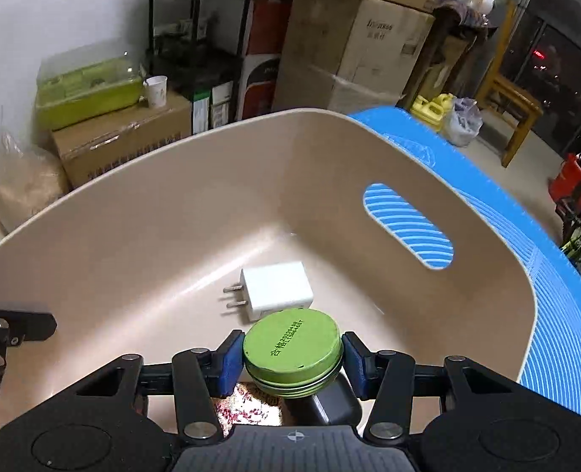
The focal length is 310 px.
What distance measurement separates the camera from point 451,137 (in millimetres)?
1485

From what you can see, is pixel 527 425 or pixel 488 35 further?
pixel 488 35

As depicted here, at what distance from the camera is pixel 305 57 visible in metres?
0.859

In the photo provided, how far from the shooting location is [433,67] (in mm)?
1186

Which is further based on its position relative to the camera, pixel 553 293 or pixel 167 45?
pixel 167 45

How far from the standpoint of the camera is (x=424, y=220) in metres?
0.352

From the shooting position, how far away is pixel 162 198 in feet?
0.585

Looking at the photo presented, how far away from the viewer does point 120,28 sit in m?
0.813

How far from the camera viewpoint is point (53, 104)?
0.643m

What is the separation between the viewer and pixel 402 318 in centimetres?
24.6

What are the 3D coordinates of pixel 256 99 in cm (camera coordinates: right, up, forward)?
(-12.5, 49.8, 107.2)

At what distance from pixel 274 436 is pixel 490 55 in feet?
6.765

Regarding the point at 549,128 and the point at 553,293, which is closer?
the point at 553,293

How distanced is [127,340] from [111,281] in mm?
52

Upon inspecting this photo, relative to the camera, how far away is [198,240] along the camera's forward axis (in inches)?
8.99

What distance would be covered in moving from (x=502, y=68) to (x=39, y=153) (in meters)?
3.046

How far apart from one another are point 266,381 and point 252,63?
41.26 inches

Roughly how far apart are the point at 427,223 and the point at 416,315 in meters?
0.151

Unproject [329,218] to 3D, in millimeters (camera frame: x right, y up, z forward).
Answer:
(33, 15, 265)

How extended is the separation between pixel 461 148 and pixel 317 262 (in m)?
1.640

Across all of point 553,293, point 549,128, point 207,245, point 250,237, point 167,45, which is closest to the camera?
point 207,245

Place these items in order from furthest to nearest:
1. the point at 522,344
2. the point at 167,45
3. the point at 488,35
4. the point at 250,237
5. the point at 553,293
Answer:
the point at 488,35, the point at 167,45, the point at 553,293, the point at 250,237, the point at 522,344

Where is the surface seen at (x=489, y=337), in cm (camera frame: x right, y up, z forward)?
(12.6, -6.1, 16.3)
